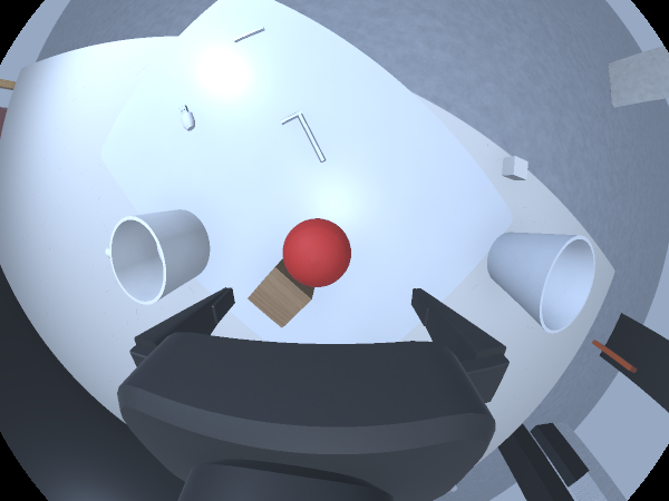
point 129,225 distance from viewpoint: 6 inches.
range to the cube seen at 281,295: 8 inches.
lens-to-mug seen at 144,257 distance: 8 inches.
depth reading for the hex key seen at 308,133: 8 inches.
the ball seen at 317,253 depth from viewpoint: 7 inches.
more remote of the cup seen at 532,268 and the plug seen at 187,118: The plug.
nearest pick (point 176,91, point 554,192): Point 176,91.
